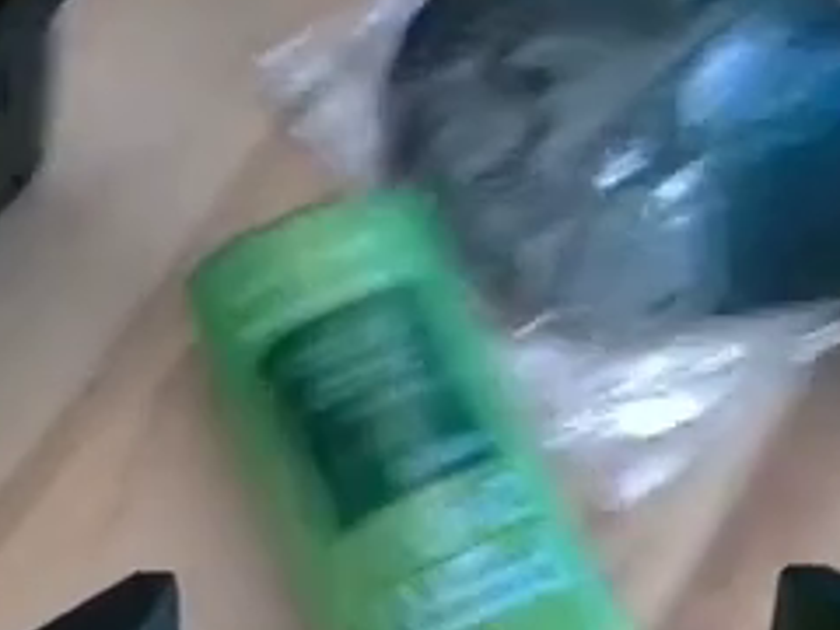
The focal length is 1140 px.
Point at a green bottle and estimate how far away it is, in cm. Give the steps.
Location: (404, 516)
Endpoints: (305, 610), (559, 492)
Apparent size = sqrt((559 - 305)^2 + (610 - 492)^2) = 280 px
Actual size ≈ 3.8 cm
Depth = focal length * actual size / apparent size = 1140 * 3.8 / 280 = 15.5 cm
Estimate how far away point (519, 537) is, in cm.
15.3
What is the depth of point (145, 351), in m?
0.185
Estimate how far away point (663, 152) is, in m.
0.194
